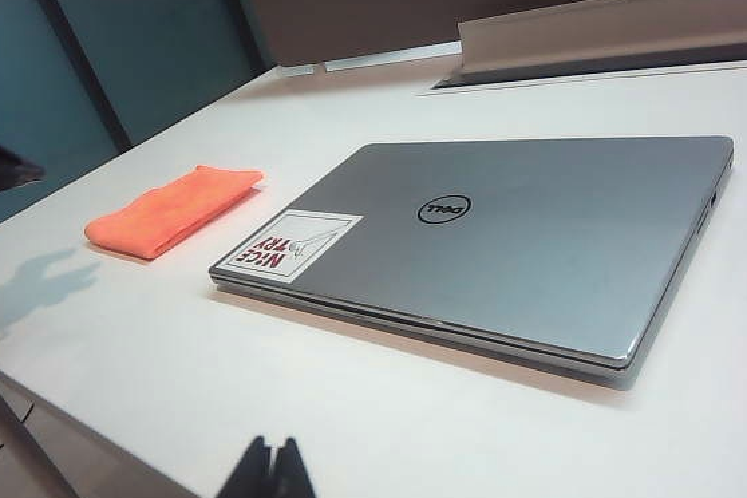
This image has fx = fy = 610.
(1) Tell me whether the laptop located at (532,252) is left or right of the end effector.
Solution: right
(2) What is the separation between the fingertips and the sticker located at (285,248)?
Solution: 385 millimeters
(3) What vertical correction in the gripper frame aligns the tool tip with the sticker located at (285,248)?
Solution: down by 183 millimeters
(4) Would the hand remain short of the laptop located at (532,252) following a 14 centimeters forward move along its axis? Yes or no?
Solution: yes
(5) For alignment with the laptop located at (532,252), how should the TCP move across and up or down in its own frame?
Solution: right by 124 millimeters; down by 124 millimeters
